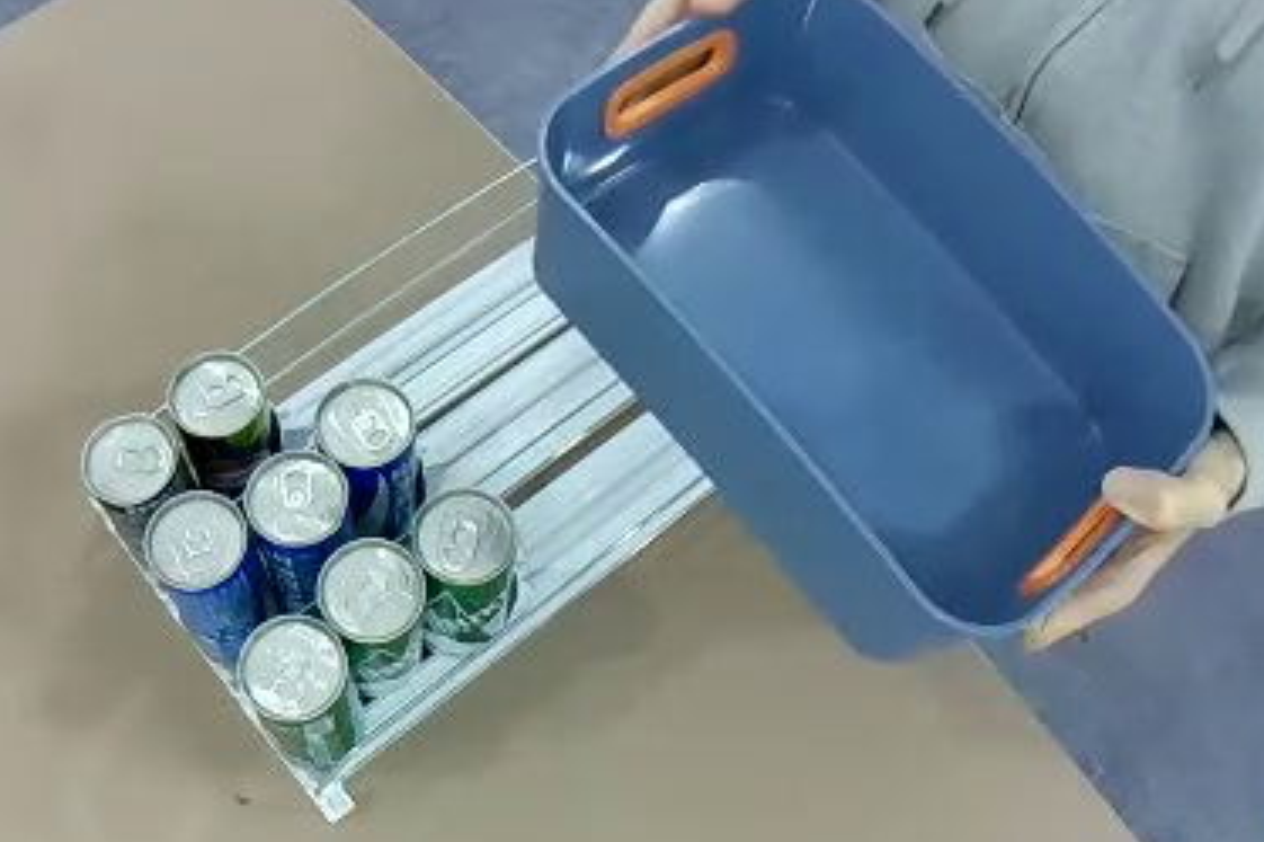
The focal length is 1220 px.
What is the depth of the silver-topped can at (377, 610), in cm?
57.3
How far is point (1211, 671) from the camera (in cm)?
168.8
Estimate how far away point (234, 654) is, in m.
0.666
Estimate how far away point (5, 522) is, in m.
0.732
